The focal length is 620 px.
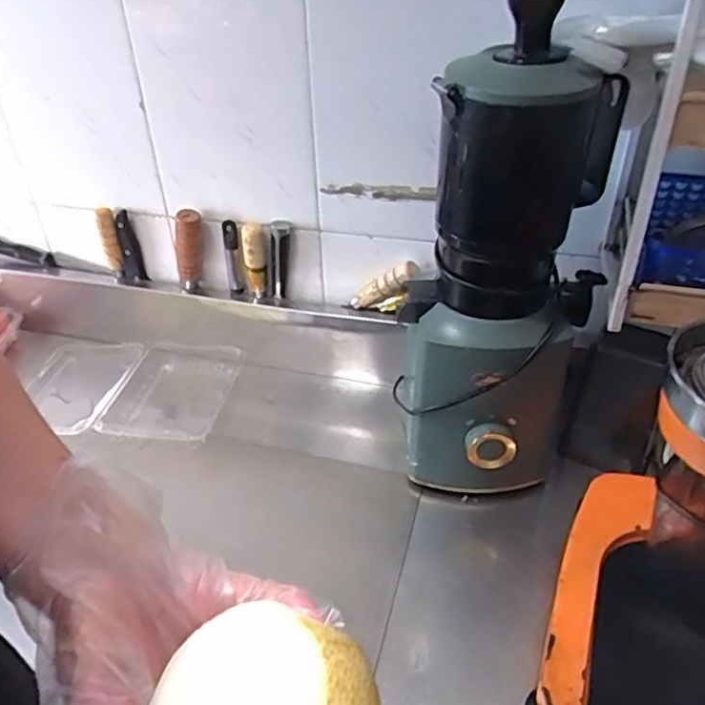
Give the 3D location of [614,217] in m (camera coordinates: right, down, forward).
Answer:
(0.257, -0.133, 0.610)

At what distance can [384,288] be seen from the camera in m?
0.72

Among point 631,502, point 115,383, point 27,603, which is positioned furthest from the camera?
point 115,383

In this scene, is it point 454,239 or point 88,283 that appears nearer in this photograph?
point 454,239

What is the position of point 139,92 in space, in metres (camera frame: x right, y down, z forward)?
(-0.244, -0.299, 0.708)

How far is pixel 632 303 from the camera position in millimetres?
517

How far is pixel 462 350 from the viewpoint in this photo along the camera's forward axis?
0.54 meters

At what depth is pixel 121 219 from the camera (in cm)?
79.1

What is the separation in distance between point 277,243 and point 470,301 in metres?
0.31

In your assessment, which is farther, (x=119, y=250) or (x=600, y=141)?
(x=119, y=250)

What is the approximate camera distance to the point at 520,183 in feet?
1.57

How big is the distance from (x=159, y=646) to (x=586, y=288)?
45.7 centimetres

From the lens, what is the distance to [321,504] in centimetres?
66.9

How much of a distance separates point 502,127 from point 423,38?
33.0 centimetres

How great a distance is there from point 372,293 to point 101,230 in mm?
365

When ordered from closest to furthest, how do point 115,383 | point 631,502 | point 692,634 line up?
point 692,634
point 631,502
point 115,383

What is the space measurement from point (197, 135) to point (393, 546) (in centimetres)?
50.8

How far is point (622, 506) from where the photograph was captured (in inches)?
23.01

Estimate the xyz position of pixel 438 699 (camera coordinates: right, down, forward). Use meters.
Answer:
(0.067, 0.273, 0.493)

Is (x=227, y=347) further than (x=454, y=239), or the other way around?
(x=227, y=347)

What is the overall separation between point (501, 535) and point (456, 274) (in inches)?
10.46

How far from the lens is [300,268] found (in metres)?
0.77

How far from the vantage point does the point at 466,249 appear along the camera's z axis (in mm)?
508
